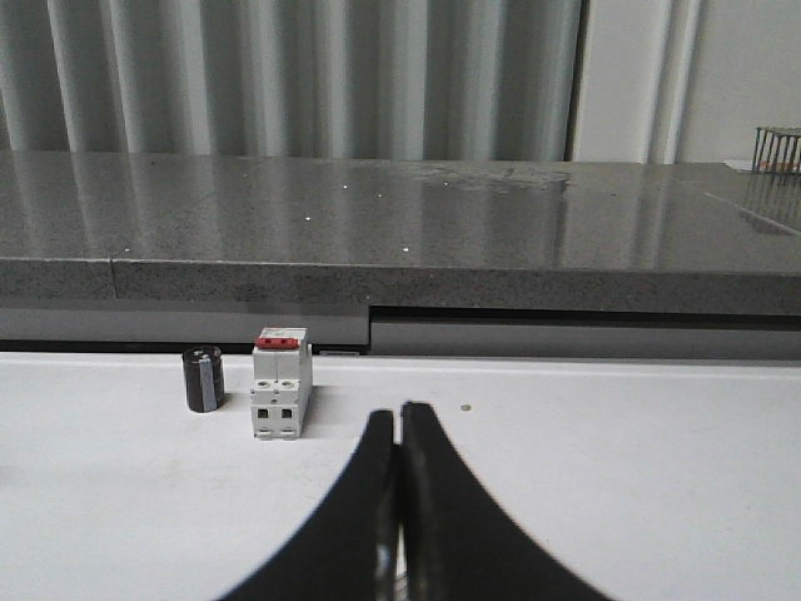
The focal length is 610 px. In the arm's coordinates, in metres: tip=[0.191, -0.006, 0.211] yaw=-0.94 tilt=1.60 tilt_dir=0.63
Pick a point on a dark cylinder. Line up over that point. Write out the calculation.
Dark cylinder: pixel (202, 359)
Where the gripper would land: below the image
Offset right in the image ≈ -0.156 m
Offset up in the image ≈ 0.331 m
Image right, in the arm's axes = (cos(yaw), sin(yaw)) = (cos(-0.94), sin(-0.94)) = (0.590, -0.808)
Image up, in the arm's axes = (-sin(yaw), cos(yaw)) = (0.808, 0.590)
Move = offset right × image right + offset up × image up = -0.156 × (0.590, -0.808) + 0.331 × (0.808, 0.590) = (0.175, 0.321) m
Target = tip + move = (0.191, -0.006) + (0.175, 0.321) = (0.366, 0.315) m
Distance to move = √(0.175² + 0.321²) = 0.366 m
Already lined up (within 0.02 m)? 0.366 ≥ 0.02, so no
